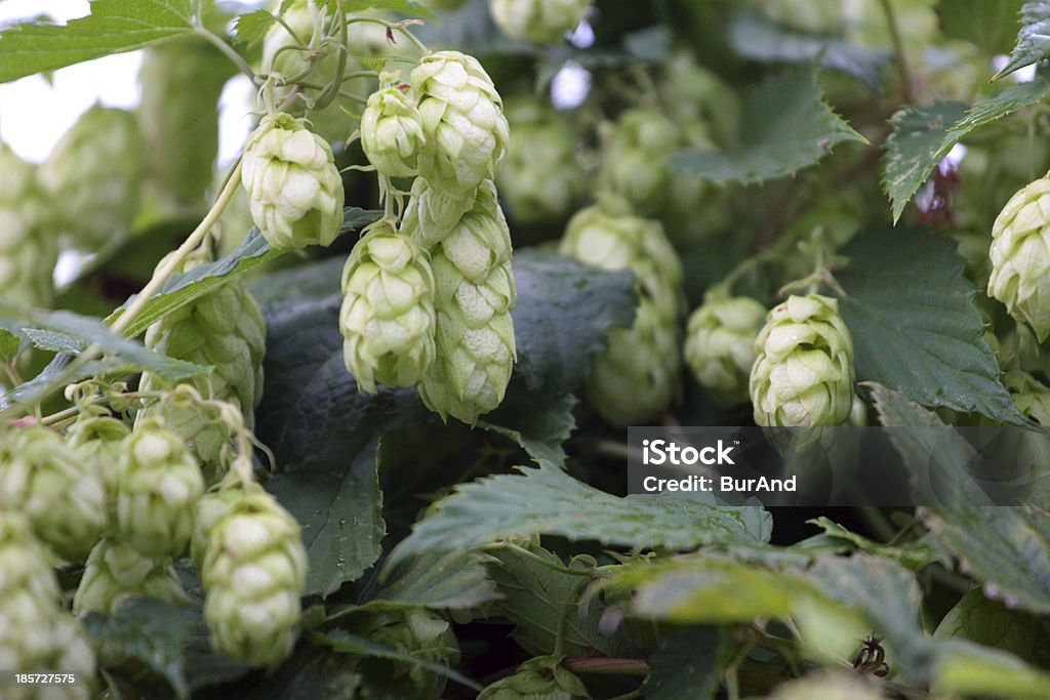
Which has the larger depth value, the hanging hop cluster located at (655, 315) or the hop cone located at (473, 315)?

The hanging hop cluster.

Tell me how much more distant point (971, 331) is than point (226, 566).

Roughly 0.080 meters.

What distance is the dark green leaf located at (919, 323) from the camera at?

Roughly 0.355 meters.

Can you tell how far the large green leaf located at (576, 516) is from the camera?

Roughly 0.281 meters.

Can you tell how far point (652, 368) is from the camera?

Roughly 0.384 meters.

